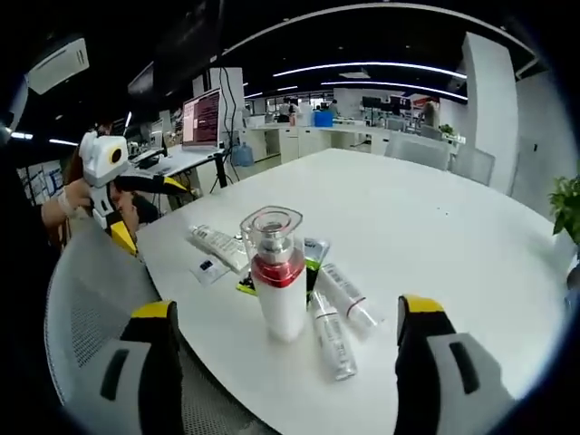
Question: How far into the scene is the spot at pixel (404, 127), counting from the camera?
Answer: 262.2 centimetres

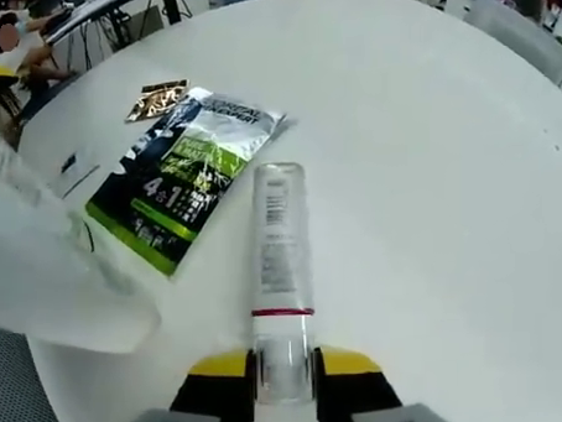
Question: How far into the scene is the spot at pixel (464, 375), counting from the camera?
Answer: 9.8 centimetres

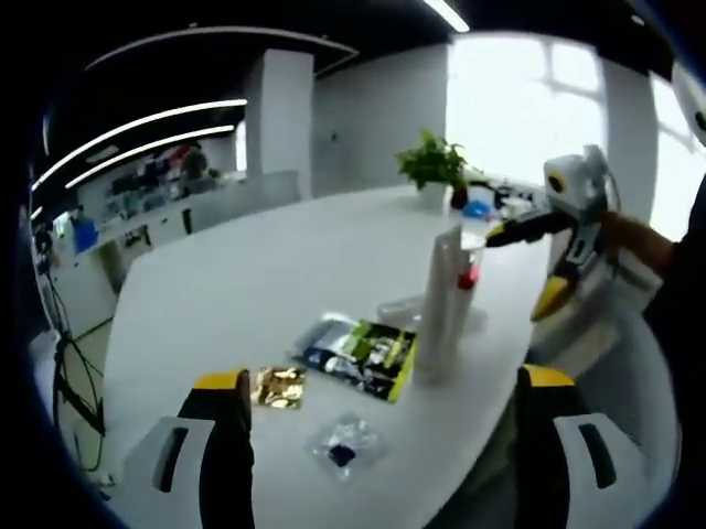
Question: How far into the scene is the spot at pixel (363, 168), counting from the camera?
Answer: 287.4 centimetres

